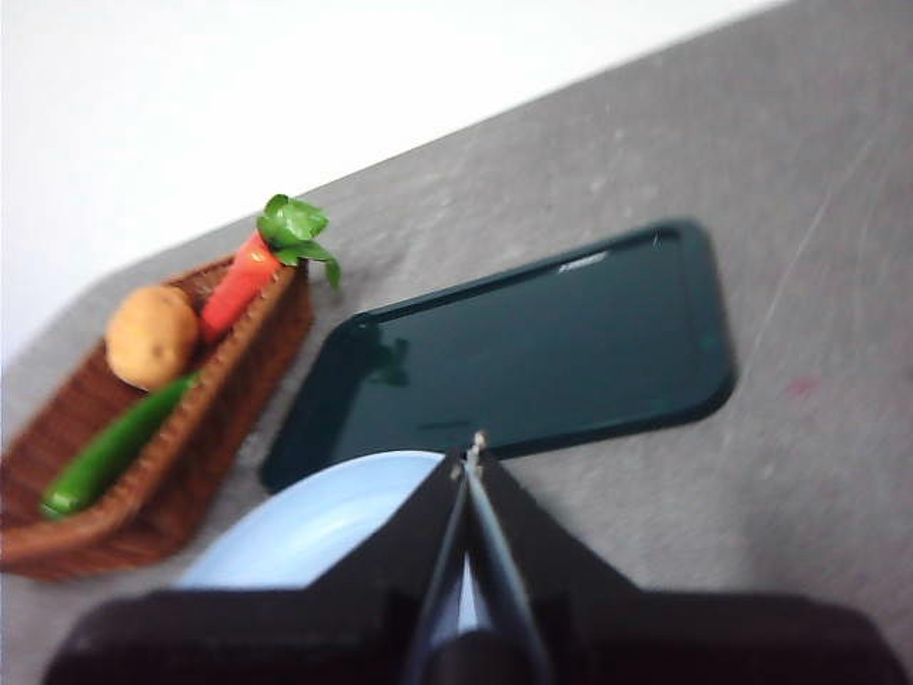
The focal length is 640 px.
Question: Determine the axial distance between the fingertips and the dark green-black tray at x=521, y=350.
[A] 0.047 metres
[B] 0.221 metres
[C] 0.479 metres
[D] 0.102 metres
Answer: [B]

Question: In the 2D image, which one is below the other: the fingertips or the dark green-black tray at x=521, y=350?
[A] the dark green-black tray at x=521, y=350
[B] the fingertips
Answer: [B]

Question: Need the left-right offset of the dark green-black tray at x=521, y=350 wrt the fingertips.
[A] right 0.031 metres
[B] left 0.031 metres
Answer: [A]

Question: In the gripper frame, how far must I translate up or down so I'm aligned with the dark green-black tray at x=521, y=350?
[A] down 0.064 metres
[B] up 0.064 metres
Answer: [A]

